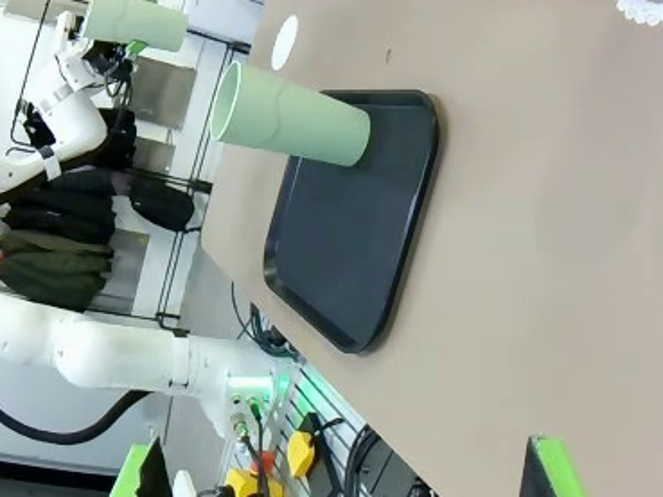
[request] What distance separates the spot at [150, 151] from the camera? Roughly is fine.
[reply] Its depth is about 4.42 m.
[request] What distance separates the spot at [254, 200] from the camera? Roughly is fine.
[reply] Its depth is about 1.02 m.
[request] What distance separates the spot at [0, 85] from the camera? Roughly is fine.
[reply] Its depth is about 3.89 m.
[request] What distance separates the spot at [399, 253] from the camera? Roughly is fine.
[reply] Its depth is about 0.59 m.
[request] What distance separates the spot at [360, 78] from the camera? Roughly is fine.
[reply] Its depth is about 0.76 m.
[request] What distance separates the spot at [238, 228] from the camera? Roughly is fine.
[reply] Its depth is about 1.07 m.
